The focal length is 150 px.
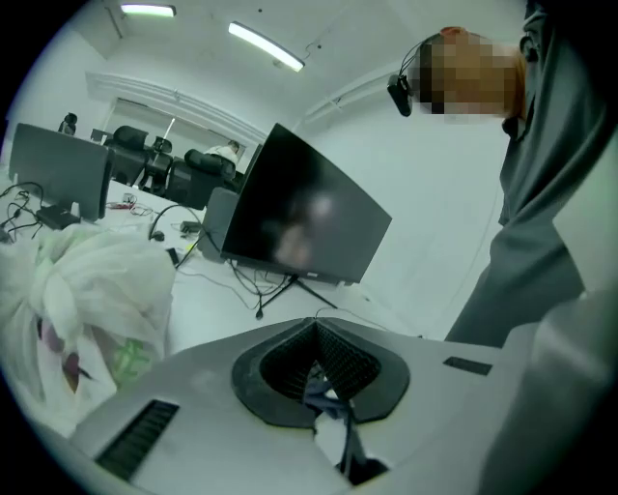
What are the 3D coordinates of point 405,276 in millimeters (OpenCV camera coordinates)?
(605, 190, 834)

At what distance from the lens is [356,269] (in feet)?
2.11

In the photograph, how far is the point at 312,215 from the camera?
1.401 feet

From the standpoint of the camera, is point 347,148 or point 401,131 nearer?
point 401,131

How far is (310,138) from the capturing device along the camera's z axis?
2732mm

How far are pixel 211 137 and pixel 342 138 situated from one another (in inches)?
105.42

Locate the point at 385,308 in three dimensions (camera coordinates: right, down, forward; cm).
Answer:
(49.0, 41.0, 85.2)

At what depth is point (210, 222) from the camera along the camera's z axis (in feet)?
1.32

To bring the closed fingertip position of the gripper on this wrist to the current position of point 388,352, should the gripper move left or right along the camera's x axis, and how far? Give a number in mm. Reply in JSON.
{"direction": "right", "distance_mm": 27}

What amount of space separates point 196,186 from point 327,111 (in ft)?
7.84

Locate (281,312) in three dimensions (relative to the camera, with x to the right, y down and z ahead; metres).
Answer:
(-0.090, 0.202, 0.418)

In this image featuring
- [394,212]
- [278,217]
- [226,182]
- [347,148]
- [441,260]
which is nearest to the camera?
[278,217]

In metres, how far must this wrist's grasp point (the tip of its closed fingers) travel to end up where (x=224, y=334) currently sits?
0.28

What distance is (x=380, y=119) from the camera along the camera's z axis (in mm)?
1374

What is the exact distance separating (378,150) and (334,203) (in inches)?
54.53

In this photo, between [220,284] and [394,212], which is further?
[394,212]

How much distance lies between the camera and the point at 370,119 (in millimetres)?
1521

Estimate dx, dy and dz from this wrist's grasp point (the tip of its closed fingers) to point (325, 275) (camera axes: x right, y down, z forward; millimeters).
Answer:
(50, 58, 447)

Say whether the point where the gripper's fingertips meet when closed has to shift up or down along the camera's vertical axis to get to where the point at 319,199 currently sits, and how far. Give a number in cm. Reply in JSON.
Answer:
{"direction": "up", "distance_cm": 19.2}

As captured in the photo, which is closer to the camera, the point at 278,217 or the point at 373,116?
the point at 278,217

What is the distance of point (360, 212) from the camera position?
1.706ft

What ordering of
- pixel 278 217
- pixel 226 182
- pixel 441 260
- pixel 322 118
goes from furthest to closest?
1. pixel 322 118
2. pixel 226 182
3. pixel 441 260
4. pixel 278 217

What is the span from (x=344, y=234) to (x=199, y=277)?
1.619 feet

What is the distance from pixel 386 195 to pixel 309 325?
1290mm

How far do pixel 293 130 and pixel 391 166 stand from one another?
7.856 ft

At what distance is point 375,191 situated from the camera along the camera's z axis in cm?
121.2

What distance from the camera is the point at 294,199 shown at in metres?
0.38
